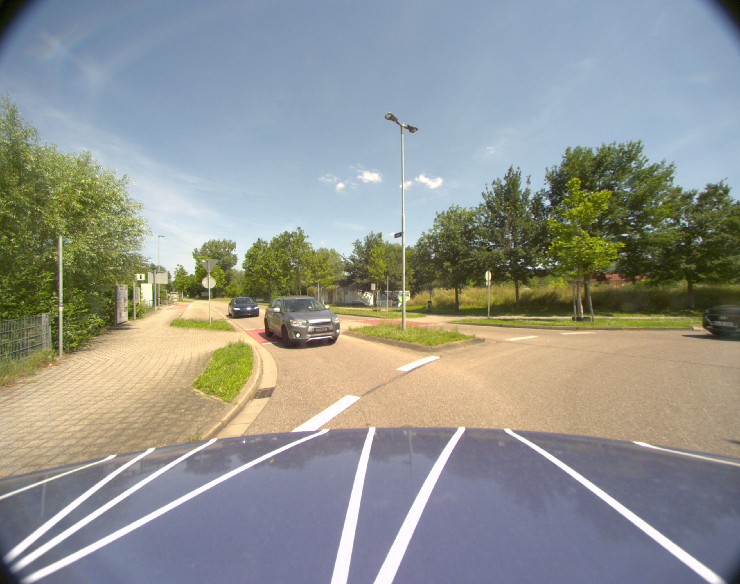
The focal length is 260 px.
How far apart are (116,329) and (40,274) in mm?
6593

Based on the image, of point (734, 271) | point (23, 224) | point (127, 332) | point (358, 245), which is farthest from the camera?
point (358, 245)

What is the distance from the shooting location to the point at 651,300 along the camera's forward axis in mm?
20991

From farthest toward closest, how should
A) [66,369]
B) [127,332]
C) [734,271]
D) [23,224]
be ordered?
[734,271]
[127,332]
[23,224]
[66,369]

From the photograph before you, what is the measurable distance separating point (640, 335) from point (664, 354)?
469 centimetres

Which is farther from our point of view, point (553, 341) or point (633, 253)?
point (633, 253)

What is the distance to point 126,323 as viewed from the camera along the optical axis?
15.1 m

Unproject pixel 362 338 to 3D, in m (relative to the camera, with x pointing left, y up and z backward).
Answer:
(0.28, -1.72, -9.74)

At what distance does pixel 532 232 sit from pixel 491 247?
12.4 feet

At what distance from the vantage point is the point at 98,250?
9317 mm

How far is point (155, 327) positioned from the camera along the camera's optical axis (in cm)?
1357

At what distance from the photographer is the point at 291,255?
39.9 metres

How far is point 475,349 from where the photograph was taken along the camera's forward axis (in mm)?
8084

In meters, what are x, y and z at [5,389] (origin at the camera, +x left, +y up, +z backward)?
(6.21, -1.67, -4.56)

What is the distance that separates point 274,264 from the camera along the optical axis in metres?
49.2

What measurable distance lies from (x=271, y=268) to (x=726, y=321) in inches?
2096

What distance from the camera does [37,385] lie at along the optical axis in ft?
16.4

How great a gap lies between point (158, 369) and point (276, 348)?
3340mm

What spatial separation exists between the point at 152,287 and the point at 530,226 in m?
38.5

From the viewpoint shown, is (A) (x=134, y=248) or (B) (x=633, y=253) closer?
(A) (x=134, y=248)

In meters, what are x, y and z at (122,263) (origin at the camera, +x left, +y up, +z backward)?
(10.12, 1.17, -10.95)

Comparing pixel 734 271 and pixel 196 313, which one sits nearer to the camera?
pixel 734 271

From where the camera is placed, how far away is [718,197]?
1837 centimetres
